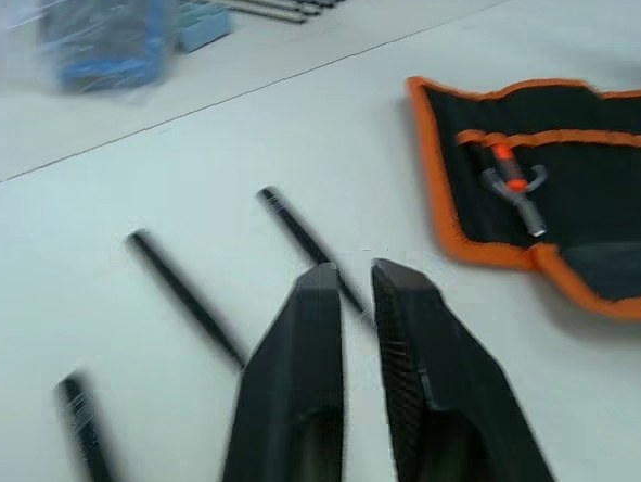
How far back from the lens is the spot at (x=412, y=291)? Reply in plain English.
I'd say 7.7 cm.

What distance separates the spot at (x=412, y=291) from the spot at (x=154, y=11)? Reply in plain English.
My estimate is 35.6 cm.

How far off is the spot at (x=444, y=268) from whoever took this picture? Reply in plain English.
Roughly 18.9 cm.

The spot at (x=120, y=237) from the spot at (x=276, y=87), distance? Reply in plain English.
Estimated: 17.3 cm.

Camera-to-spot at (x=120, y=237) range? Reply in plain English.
It's roughly 20.9 cm from the lens.

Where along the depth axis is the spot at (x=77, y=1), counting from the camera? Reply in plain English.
About 32.3 cm from the camera.

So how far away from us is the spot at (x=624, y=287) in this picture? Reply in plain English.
Depth: 17.4 cm.

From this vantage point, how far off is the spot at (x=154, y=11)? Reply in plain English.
It's roughly 33.7 cm from the lens.

